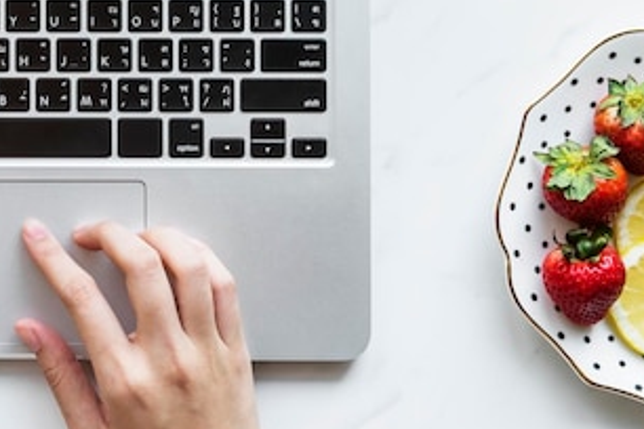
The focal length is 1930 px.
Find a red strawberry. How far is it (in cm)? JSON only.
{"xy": [638, 123], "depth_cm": 87.6}
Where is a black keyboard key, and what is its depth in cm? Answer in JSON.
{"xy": [19, 137], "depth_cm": 88.3}
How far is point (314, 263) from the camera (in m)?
0.89
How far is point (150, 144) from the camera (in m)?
0.89
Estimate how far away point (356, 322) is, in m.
0.89
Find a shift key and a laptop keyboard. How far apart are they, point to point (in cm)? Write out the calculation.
Shift key: at (283, 95), depth ~ 88.6 cm
Laptop keyboard: at (81, 32), depth ~ 88.5 cm
Difference across the image ~ 9.7 cm
Depth difference = 88.6 - 88.5 = 0.1 cm
Total distance = sqrt(difference across the image**2 + depth difference**2) = sqrt(9.7**2 + 0.1**2) = 9.7 cm
